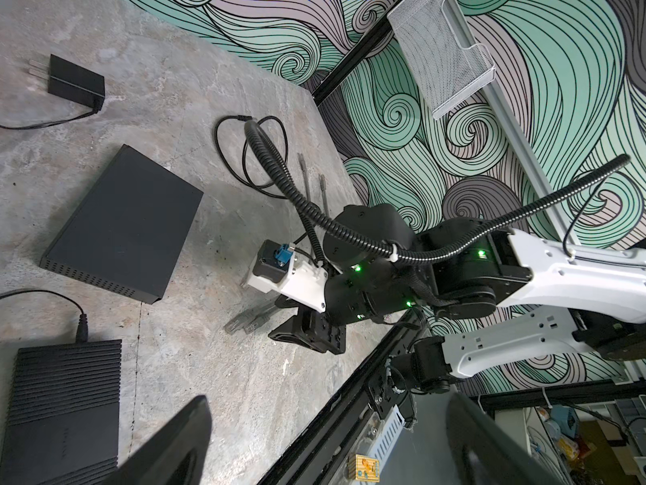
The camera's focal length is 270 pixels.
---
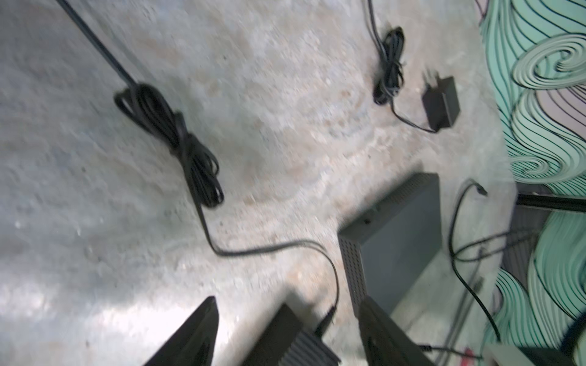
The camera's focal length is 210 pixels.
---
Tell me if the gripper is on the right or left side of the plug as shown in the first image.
Right.
